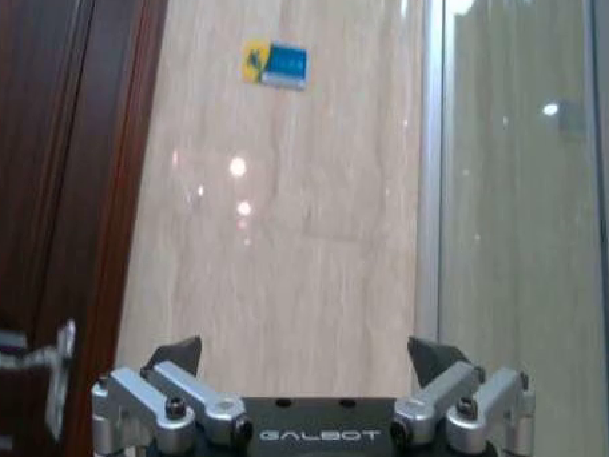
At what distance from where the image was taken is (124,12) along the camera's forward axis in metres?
0.863

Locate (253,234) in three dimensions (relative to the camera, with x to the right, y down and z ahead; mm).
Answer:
(-88, 7, 745)

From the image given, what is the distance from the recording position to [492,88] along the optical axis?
722 millimetres

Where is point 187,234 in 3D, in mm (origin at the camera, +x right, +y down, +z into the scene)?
(-199, 7, 730)

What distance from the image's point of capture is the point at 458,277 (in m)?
0.725

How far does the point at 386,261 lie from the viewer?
76.8cm

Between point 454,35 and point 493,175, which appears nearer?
point 493,175

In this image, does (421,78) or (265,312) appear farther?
(421,78)

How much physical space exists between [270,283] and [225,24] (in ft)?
1.217

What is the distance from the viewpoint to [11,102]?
811 millimetres

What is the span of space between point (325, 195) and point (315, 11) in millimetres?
273

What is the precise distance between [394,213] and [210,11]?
44.0 cm

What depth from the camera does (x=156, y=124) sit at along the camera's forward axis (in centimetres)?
75.3

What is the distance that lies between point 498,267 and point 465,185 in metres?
0.144

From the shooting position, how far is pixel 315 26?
2.683 ft

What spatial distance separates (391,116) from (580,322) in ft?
1.375

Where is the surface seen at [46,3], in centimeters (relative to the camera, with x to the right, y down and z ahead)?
(-53.1, -34.7, 85.0)

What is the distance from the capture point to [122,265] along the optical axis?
2.260 ft

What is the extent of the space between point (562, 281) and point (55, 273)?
0.799 meters

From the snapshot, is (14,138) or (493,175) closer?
(493,175)

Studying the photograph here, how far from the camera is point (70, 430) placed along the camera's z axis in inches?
25.77
